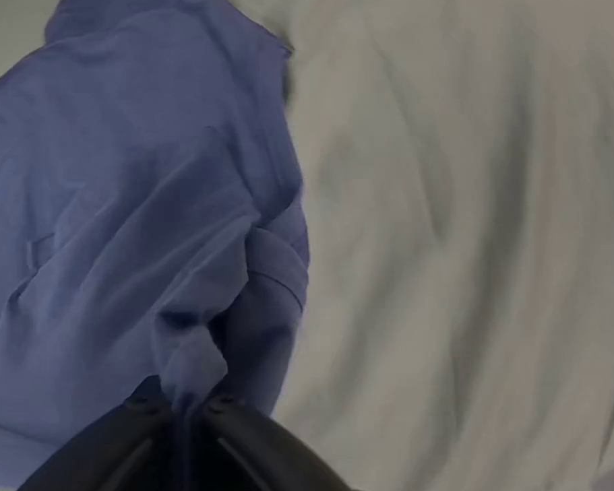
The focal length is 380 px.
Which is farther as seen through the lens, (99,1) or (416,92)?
(99,1)

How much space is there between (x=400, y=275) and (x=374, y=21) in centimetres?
19.2

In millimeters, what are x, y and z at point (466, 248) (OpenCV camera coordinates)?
(87, 3, 202)

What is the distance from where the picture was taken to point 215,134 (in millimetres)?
239

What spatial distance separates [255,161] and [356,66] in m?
0.103

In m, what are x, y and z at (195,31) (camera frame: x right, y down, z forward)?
(-0.084, -0.183, 0.283)

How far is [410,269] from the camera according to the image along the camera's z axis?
203mm

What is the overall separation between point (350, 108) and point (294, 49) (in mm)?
73

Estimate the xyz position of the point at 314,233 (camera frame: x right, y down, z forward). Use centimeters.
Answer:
(0.4, -0.7, 21.7)

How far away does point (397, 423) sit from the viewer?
178 mm

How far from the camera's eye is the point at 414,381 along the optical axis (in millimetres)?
184

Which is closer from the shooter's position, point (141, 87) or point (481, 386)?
point (481, 386)

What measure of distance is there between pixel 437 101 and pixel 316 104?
0.081 m

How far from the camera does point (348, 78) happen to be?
25.0 centimetres

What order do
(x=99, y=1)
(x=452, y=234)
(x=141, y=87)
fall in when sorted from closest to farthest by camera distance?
(x=452, y=234), (x=141, y=87), (x=99, y=1)

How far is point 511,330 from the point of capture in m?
0.184

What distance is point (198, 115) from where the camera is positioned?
0.249 m

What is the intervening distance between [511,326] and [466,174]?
0.284 feet

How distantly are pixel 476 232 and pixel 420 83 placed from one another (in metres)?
0.105

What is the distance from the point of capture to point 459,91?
0.768 ft

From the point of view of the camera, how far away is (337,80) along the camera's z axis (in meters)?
0.250

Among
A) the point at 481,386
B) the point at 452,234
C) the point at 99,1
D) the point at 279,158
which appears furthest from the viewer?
the point at 99,1

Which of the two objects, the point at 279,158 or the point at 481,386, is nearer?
the point at 481,386
